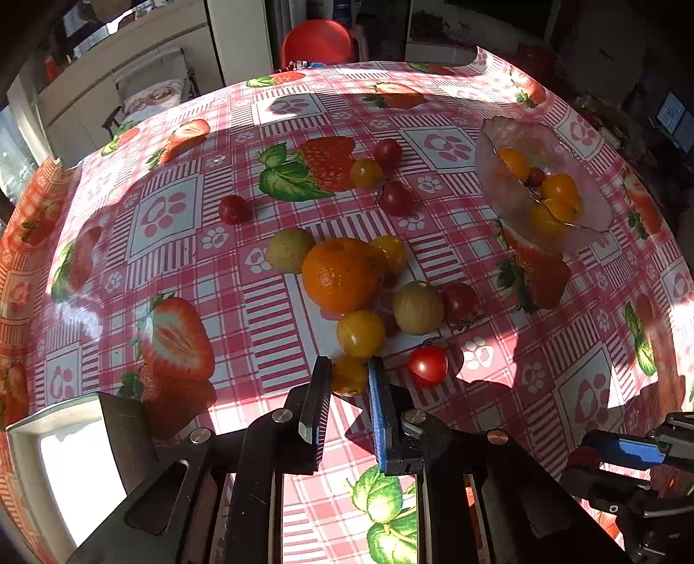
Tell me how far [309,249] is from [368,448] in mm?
104

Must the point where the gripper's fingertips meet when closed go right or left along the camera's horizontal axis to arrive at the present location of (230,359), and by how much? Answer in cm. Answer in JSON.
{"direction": "left", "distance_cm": 6.3}

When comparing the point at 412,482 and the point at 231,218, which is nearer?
the point at 412,482

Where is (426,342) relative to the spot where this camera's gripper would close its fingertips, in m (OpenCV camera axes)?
(0.040, -0.010, 0.004)

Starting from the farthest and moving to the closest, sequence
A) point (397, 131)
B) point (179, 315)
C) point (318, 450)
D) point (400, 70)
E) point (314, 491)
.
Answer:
1. point (400, 70)
2. point (397, 131)
3. point (179, 315)
4. point (314, 491)
5. point (318, 450)

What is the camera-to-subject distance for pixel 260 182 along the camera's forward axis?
182mm

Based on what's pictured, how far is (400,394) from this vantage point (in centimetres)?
9.3

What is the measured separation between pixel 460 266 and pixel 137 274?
222 millimetres

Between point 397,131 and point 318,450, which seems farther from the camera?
point 397,131

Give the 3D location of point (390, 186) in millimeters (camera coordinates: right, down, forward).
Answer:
(25, -68, 156)

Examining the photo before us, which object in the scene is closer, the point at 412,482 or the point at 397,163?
the point at 412,482

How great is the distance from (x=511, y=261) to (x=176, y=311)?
0.22 metres

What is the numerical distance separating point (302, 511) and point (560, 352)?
17.7 cm

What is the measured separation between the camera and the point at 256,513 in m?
0.04

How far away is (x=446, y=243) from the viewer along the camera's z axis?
0.16m

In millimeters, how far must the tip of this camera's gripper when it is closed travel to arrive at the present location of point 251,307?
62

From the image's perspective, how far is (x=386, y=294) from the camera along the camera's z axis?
0.15 meters

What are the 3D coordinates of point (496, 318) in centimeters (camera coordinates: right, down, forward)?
(8.6, 1.3, 14.1)

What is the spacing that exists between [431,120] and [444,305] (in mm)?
219

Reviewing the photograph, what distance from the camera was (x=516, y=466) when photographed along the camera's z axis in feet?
0.17

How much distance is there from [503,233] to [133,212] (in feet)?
1.01

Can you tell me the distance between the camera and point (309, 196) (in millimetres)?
175

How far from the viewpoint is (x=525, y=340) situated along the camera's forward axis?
0.442ft

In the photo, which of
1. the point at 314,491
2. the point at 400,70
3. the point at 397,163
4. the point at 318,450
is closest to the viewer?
the point at 318,450

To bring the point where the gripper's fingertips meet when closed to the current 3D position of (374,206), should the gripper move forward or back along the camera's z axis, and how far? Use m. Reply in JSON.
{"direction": "forward", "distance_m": 0.042}

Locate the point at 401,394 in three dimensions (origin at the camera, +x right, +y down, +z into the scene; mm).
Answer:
(19, 36, 93)

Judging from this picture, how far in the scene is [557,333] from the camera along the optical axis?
0.450ft
